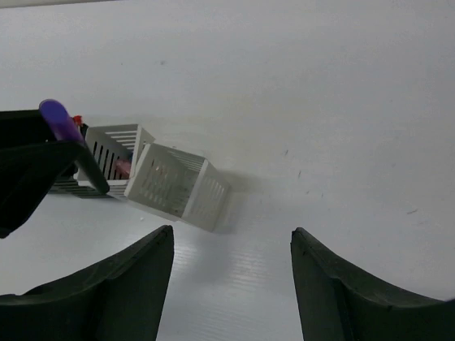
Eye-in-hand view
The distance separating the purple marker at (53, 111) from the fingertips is 16.5 centimetres.
